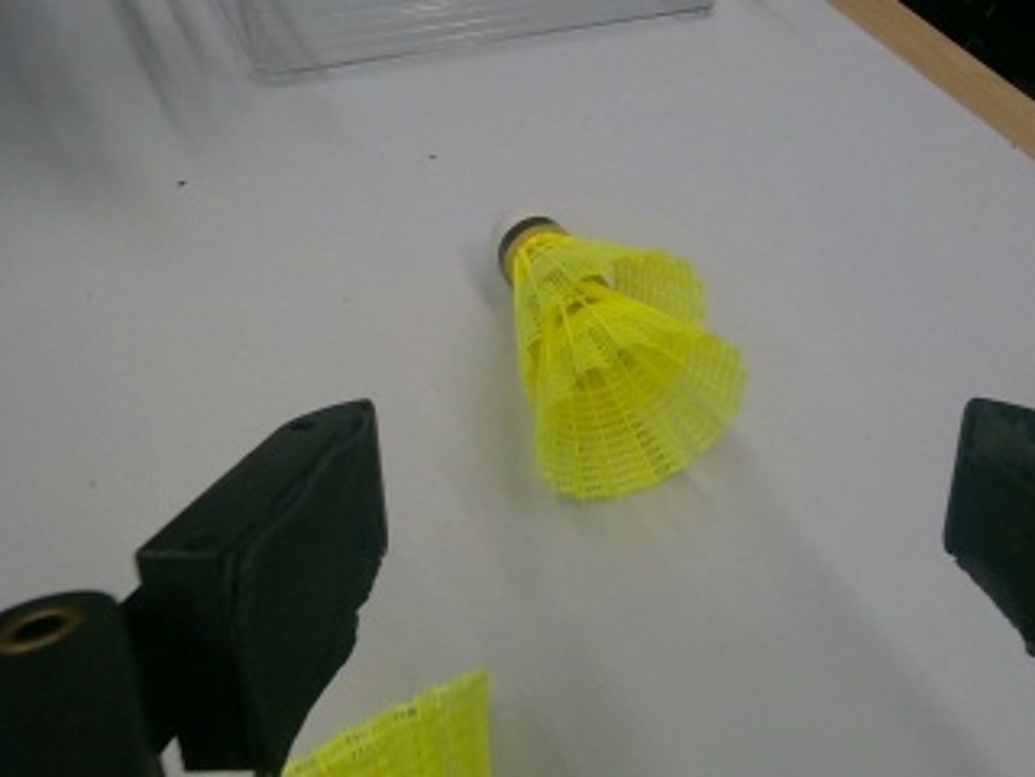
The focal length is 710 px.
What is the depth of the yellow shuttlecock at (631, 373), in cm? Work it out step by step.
Physical span ≈ 7.6 cm
Opposite edges: (607, 245), (652, 484)
Span in the image = √((652 − 607)² + (484 − 245)²) = 243 px
Distance = focal length × physical span ÷ span in the image = 710 × 7.6 ÷ 243 = 22.2 cm
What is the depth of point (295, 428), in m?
0.085
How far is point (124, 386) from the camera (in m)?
0.211
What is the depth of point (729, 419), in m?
0.241
